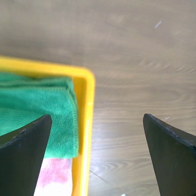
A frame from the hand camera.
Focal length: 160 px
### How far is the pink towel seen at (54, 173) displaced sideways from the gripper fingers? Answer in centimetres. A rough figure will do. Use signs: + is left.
+6

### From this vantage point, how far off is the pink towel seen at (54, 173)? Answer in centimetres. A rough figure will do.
24

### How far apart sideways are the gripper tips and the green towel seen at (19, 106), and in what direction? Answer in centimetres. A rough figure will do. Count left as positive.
+10

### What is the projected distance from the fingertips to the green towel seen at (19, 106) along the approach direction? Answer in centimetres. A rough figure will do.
4

